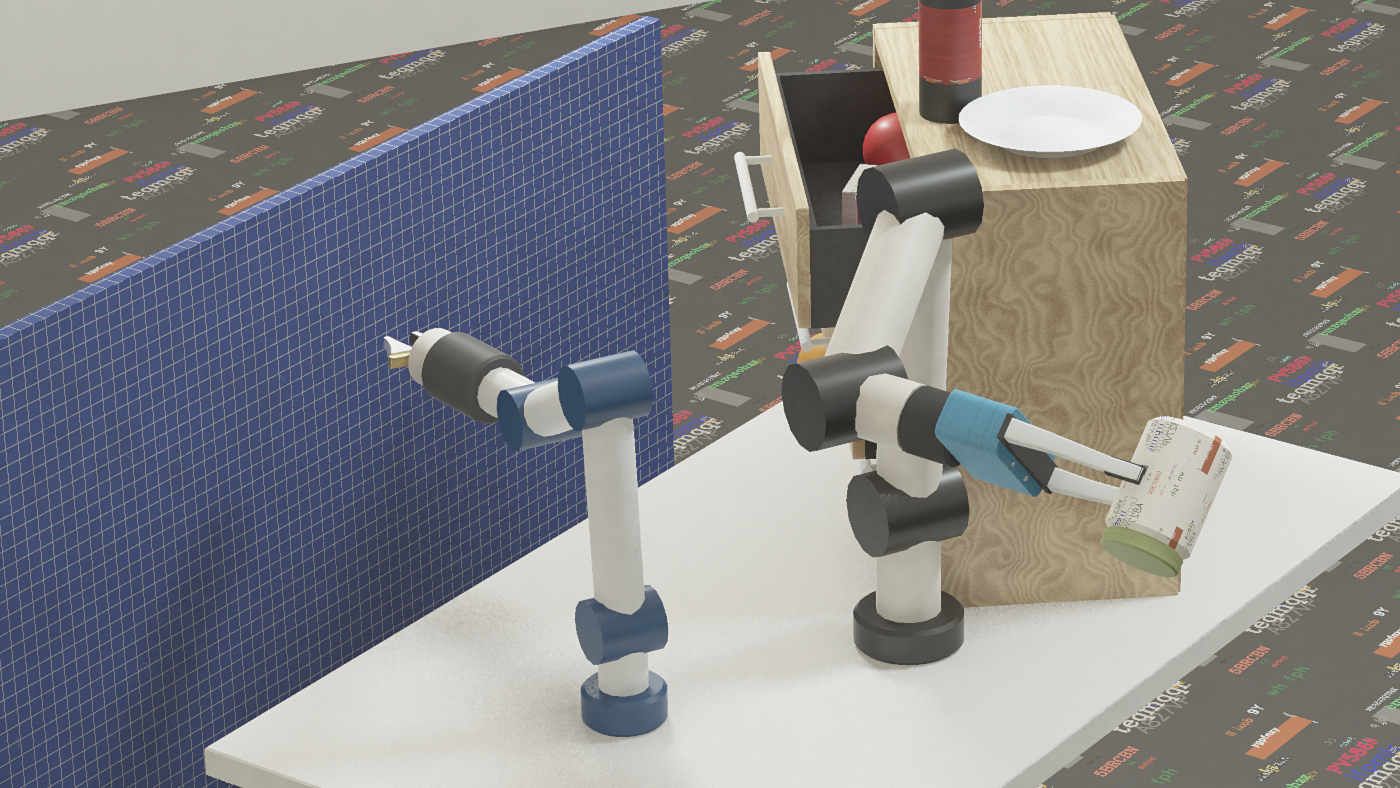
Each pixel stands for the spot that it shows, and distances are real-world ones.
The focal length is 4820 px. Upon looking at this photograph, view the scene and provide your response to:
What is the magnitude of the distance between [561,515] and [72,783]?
78.0 cm

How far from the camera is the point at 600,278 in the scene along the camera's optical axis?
206.75 inches

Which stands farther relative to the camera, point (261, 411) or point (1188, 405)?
point (1188, 405)

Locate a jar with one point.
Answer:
[1166, 496]

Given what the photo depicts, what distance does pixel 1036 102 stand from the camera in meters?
4.59

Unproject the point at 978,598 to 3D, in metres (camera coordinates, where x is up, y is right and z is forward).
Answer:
(-0.195, 0.265, 4.593)

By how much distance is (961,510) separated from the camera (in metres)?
4.46

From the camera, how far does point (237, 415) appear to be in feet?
15.73

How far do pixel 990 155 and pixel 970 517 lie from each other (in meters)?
0.34

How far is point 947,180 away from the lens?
4.30 meters

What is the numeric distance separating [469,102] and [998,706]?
98.7 cm

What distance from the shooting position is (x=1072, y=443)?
404.6 cm

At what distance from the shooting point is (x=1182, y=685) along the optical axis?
20.241 ft

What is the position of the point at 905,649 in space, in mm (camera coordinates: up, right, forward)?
(-237, 191, 4480)

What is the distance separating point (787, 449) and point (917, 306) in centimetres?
68.0

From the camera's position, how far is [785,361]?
23.388ft

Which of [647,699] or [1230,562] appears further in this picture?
[1230,562]

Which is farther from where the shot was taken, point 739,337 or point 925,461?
point 739,337
